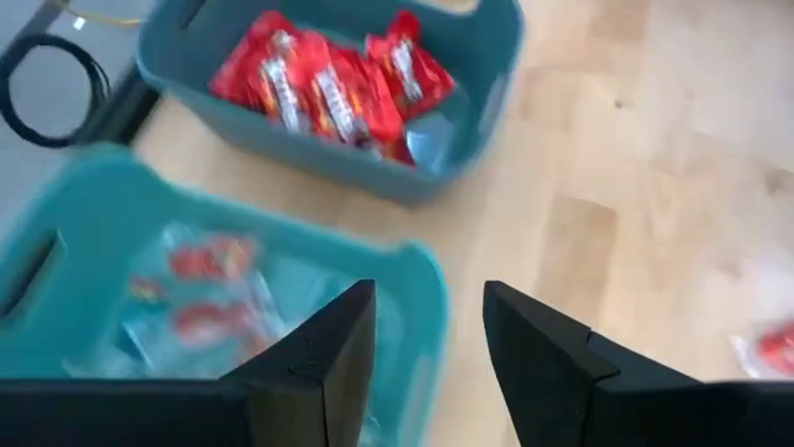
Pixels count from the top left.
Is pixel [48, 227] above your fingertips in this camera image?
yes
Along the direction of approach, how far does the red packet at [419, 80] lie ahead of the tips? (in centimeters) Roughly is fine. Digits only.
21
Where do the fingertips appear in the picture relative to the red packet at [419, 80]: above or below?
below
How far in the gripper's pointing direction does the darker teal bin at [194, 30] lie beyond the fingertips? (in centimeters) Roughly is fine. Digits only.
18
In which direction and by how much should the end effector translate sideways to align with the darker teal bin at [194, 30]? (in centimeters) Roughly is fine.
14 left
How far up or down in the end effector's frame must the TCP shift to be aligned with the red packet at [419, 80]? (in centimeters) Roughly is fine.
6 up
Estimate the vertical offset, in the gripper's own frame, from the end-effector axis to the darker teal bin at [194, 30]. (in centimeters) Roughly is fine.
9 up
